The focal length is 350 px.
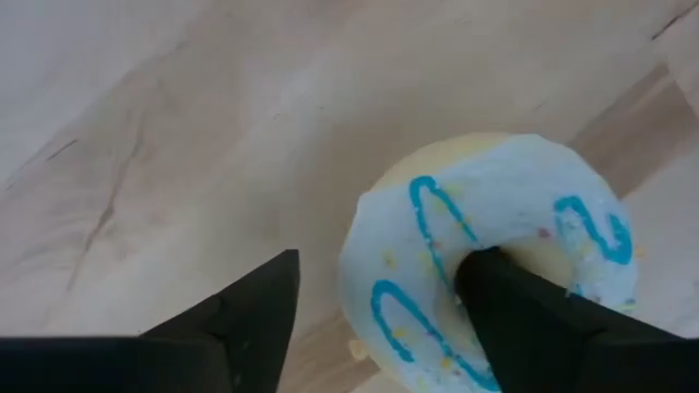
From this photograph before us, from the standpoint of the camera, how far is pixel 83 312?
127mm

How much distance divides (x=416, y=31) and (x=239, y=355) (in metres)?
0.104

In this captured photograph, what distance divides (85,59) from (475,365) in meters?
0.153

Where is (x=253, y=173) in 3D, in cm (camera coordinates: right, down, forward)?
(-3.3, -0.9, 11.9)

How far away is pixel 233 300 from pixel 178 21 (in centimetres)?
9.2

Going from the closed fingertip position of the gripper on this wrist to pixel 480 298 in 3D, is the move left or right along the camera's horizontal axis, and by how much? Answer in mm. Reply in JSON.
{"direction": "right", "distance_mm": 24}

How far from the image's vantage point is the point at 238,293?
7.4cm

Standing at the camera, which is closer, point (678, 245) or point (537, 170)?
point (537, 170)

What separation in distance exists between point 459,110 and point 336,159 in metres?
0.044

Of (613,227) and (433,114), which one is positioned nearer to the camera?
(613,227)

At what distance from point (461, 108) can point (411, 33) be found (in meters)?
0.029

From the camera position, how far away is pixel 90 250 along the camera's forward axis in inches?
4.85

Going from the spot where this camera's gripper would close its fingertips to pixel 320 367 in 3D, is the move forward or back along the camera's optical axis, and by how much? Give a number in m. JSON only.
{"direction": "forward", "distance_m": 0.022}

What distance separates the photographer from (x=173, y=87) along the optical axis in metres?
0.114

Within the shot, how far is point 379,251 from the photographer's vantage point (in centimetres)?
9.5

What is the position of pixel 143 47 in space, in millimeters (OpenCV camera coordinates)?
(-67, -49, 112)

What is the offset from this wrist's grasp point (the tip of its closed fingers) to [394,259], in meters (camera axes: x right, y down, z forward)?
(0.001, -0.003, -0.014)

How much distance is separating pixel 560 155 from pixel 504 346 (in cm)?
5.2

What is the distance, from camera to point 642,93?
11.6 cm

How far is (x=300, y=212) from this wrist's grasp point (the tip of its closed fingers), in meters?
0.034

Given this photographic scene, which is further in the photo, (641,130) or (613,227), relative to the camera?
(641,130)

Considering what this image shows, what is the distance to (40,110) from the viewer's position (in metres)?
0.115

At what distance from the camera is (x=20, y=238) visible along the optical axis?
0.122 m

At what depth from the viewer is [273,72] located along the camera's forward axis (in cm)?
11.4

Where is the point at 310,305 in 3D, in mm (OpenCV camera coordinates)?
(-15, 38, 127)
